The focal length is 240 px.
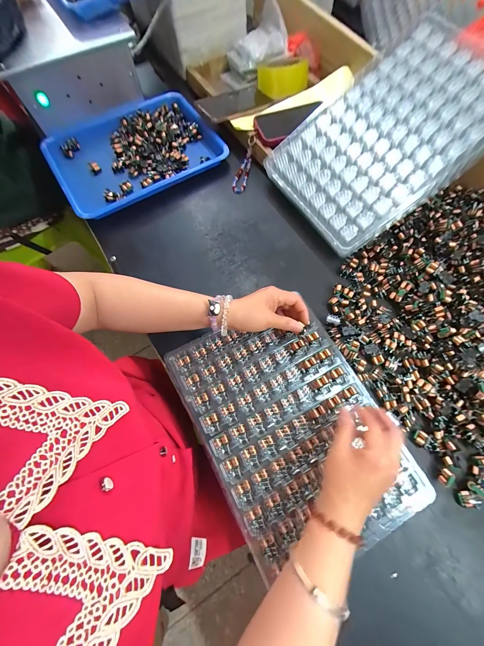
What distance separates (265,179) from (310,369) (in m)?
0.430

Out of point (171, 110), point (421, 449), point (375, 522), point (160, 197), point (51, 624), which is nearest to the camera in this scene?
point (51, 624)

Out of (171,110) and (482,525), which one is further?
(171,110)

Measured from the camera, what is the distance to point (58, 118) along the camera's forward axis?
19.54 inches

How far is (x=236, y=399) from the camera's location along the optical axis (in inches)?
14.18

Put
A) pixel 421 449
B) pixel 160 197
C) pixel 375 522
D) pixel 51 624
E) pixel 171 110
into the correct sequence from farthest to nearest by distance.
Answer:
pixel 171 110 > pixel 160 197 > pixel 421 449 > pixel 375 522 > pixel 51 624

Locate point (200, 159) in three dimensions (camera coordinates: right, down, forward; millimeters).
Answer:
(-88, -346, 516)

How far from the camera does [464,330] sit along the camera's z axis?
372mm

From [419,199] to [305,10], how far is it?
51.3 centimetres

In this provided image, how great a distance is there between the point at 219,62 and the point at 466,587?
1.071 m

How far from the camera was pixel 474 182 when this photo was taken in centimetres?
43.9

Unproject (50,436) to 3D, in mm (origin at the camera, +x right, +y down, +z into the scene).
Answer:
(-145, 87, 185)

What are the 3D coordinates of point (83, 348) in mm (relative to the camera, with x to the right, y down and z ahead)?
(-154, 24, 236)

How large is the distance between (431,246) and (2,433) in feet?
1.986

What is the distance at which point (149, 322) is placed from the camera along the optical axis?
13.40 inches

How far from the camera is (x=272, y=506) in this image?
0.314 meters

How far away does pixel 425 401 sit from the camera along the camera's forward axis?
0.366m

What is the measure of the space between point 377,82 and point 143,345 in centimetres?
68.1

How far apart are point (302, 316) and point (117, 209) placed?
0.409 meters

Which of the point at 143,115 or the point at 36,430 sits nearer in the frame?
the point at 36,430

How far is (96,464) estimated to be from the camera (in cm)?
20.5

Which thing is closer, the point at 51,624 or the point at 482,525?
the point at 51,624

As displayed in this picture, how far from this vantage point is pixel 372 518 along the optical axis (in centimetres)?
31.2
